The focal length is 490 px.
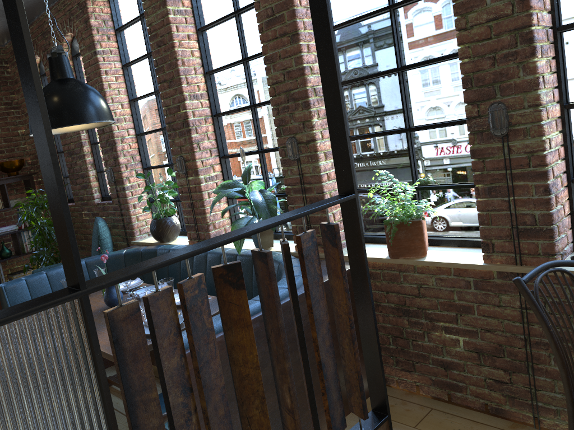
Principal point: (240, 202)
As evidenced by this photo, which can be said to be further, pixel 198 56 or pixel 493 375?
pixel 198 56

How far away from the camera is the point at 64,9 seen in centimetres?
492

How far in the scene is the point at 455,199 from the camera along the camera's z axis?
2720 millimetres

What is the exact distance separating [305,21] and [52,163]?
2.52 m

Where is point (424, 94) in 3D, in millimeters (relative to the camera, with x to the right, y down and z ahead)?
(1015, -592, 2722)

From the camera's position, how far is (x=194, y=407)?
0.91 metres

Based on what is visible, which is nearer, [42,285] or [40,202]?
[42,285]

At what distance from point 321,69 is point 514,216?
1511mm

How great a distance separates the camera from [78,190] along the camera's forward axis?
5602 mm

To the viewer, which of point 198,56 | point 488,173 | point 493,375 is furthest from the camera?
point 198,56

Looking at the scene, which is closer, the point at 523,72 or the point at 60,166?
the point at 523,72

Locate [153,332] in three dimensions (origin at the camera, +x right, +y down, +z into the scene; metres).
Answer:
(-0.15, 0.22, 0.85)

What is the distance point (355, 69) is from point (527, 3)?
1090mm

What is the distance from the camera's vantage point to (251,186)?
371 cm

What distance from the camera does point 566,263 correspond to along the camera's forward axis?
1.97m

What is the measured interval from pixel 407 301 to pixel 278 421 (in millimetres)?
970

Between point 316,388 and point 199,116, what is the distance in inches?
88.6

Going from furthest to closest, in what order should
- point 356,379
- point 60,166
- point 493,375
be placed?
point 60,166
point 493,375
point 356,379

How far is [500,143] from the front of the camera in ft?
7.30

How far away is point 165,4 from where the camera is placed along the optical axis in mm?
3747

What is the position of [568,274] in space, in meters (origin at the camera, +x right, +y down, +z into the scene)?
(1.31, 0.29, 1.97)

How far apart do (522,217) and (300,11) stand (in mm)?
1659

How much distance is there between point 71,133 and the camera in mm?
5413
